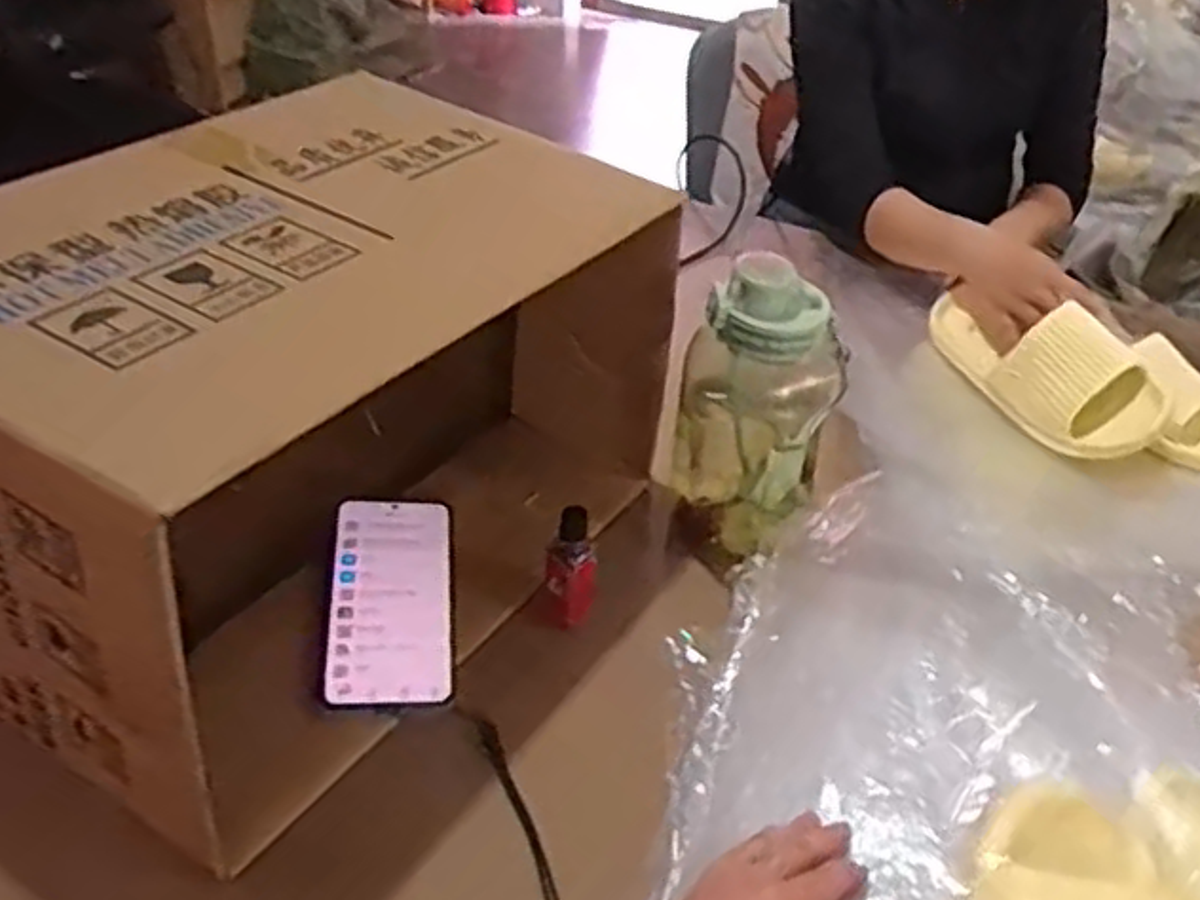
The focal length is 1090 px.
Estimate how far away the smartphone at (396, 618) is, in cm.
68.6
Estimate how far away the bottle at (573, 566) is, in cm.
69.8
